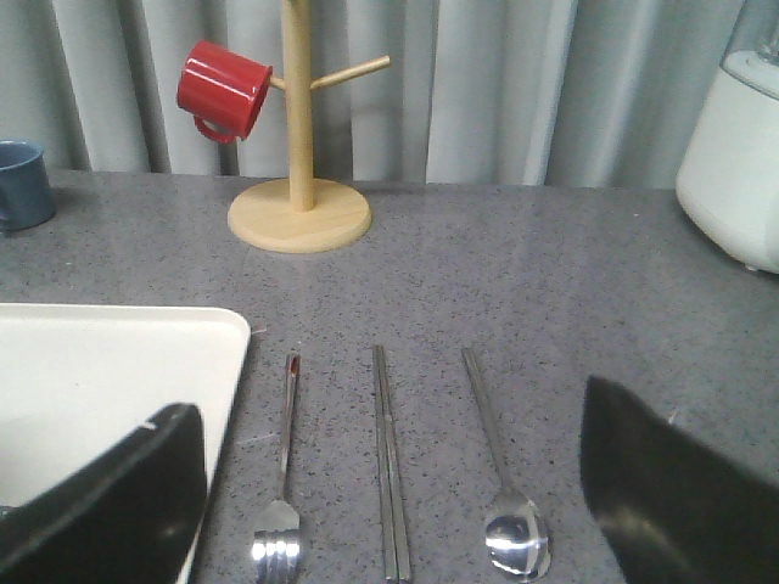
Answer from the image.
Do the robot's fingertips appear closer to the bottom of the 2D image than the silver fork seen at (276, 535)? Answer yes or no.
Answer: No.
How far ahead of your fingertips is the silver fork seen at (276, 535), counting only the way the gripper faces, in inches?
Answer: Around 6.4 in.
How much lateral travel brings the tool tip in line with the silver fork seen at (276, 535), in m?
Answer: 0.064 m to the left.
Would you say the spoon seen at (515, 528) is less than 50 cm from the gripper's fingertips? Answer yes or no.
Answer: Yes.
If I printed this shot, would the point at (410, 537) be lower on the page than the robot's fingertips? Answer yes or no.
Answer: Yes.
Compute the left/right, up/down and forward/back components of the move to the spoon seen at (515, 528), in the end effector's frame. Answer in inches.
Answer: 2.7 in to the right; 7.2 in down; 6.8 in forward.
